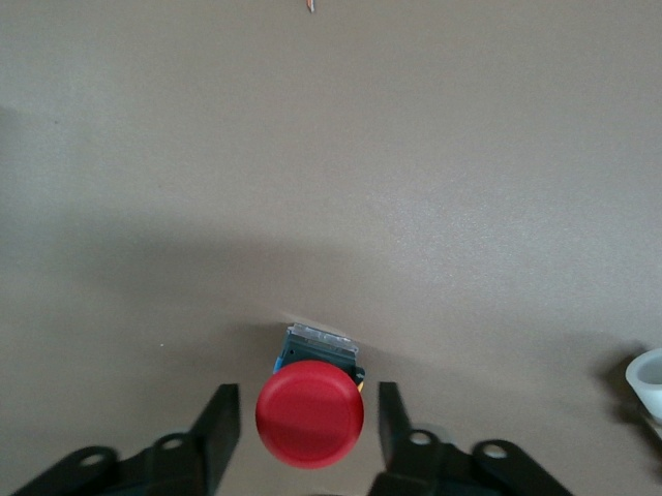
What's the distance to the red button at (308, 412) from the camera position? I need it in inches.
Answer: The depth is 5.4 in.
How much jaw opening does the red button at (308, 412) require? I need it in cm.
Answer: I'd say 3.7 cm.
